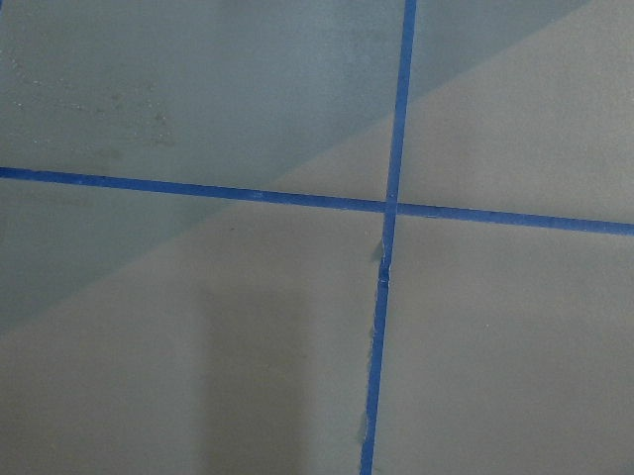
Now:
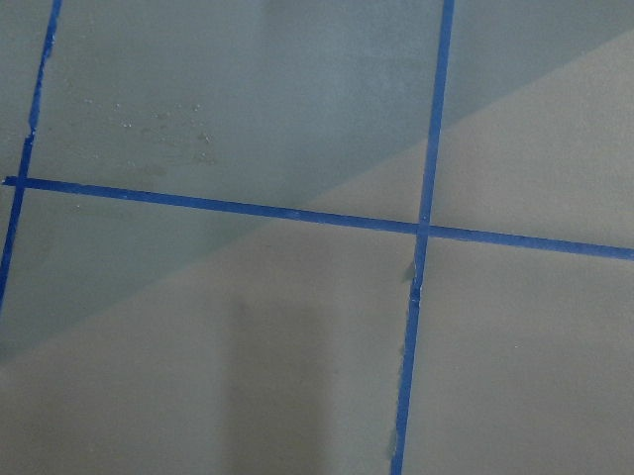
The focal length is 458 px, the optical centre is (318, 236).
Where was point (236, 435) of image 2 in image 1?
[203, 425]
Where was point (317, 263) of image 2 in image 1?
[282, 246]
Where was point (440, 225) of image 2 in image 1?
[408, 202]
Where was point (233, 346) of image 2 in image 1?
[197, 334]
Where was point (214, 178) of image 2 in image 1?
[173, 160]
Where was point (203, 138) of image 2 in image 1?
[160, 118]
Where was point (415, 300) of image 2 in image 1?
[384, 281]
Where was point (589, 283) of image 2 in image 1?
[561, 258]
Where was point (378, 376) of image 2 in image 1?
[348, 360]
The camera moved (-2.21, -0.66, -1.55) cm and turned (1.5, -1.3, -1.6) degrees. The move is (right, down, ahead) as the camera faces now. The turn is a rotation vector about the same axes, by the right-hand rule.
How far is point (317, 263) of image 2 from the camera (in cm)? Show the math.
In image 1: (282, 246)
Lens distortion: small
Corrected for the turn = (282, 246) rotated by (-1.5, 1.3, 1.6) degrees = (292, 257)
Disparity in x = 292 - 317 = -25 px
Pixels from centre = 292 - 318 = -26 px
Depth = (focal length · move right - pixels from centre · move ahead) / disparity = (458 · (-2.21) - (-26) · (-1.55)) / (-25) = (-1012.18 - 40.3) / (-25) = -1052.48 / (-25) = 42.1 cm
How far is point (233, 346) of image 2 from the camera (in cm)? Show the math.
In image 1: (197, 334)
Lens distortion: small
Corrected for the turn = (197, 334) rotated by (-1.5, 1.3, 1.6) degrees = (205, 343)
Disparity in x = 205 - 233 = -28 px
Pixels from centre = 205 - 318 = -113 px
Depth = (focal length · move right - pixels from centre · move ahead) / disparity = (458 · (-2.21) - (-113) · (-1.55)) / (-28) = (-1012.18 - 175.15) / (-28) = -1187.33 / (-28) = 42.4 cm
